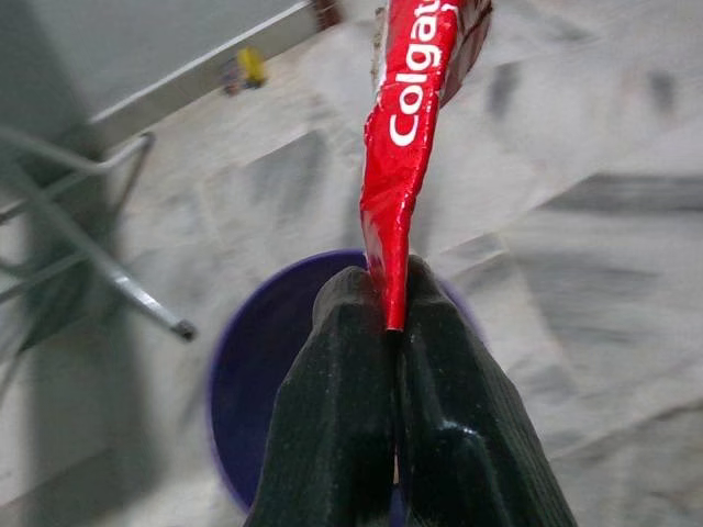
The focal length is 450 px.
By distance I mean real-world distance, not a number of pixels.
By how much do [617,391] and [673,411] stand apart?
2.66 inches

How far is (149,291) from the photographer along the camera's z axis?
3.053 ft

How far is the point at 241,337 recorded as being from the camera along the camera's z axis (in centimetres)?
47.2

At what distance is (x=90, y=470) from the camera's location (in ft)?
2.652

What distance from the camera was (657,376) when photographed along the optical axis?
2.096 feet

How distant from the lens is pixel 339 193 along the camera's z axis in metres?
0.920

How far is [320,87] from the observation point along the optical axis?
3.546 ft

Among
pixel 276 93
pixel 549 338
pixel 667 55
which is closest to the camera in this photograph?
pixel 549 338

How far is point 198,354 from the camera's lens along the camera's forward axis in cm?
83.8

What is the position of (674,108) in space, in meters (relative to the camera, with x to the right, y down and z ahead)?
(0.603, -0.283, 0.826)

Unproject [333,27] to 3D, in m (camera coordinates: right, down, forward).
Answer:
(-0.050, -0.615, 1.173)

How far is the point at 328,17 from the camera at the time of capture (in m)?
1.155

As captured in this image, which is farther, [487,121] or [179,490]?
[487,121]

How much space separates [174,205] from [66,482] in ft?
1.922

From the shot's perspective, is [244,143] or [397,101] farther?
[244,143]

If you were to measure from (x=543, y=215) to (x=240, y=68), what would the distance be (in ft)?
2.768

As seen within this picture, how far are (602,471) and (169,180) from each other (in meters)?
1.031

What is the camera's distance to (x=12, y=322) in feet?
3.282

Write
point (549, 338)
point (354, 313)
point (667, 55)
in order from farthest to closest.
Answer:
1. point (667, 55)
2. point (549, 338)
3. point (354, 313)

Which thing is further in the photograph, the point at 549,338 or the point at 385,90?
the point at 549,338

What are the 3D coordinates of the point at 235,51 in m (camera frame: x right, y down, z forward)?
(-0.299, -0.536, 1.134)

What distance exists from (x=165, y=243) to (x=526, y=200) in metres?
0.759

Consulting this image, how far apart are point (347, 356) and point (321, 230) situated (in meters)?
0.836
